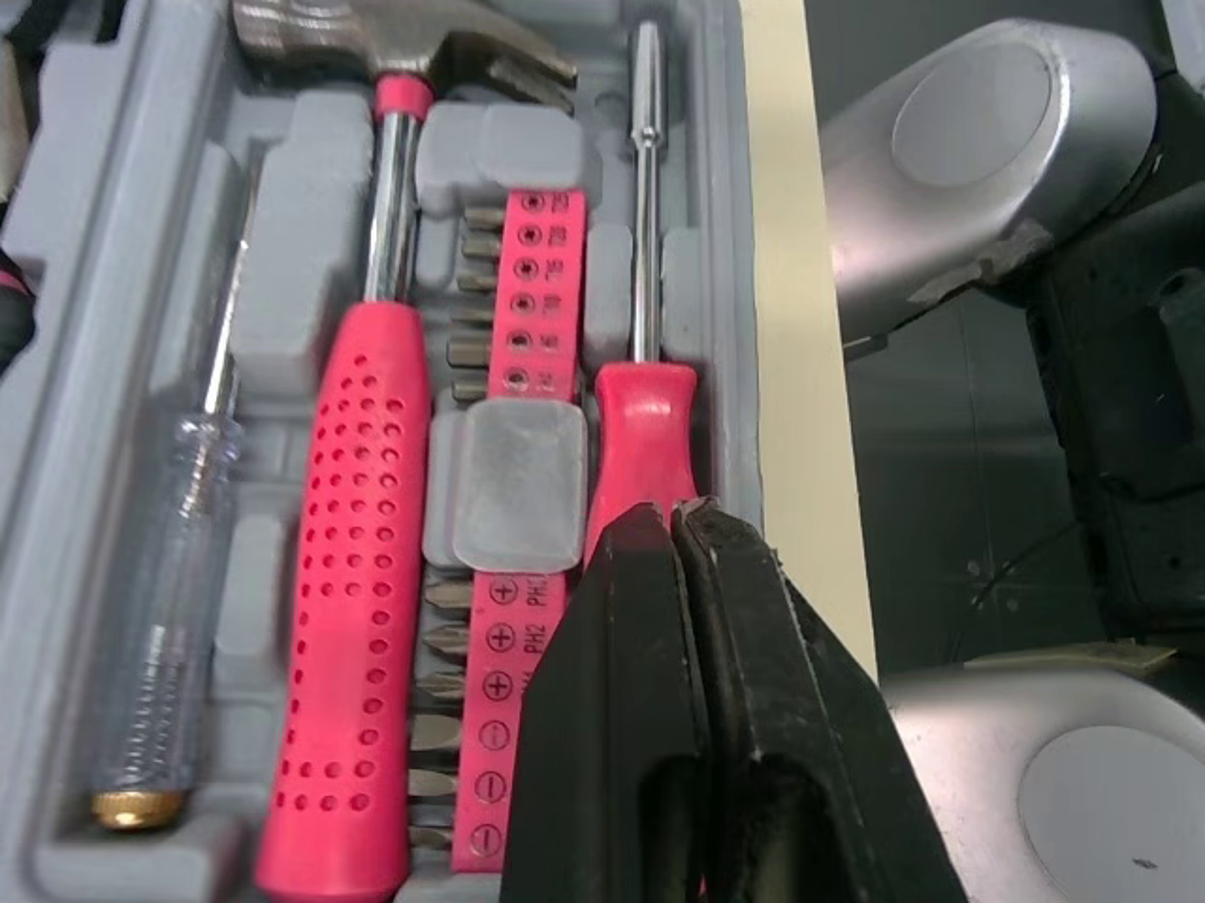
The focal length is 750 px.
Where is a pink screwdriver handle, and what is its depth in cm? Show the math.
Pixel: (336, 807)
Endpoints: (293, 600), (416, 605)
Span in pixels = sqrt((416 - 293)**2 + (605 - 600)**2) = 123 px
True span ~ 1.8 cm
Depth = focal length * true span / span in pixels = 750 * 1.8 / 123 = 11.0 cm
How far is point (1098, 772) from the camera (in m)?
0.217
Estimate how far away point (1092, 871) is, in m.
0.214
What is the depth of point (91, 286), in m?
0.120
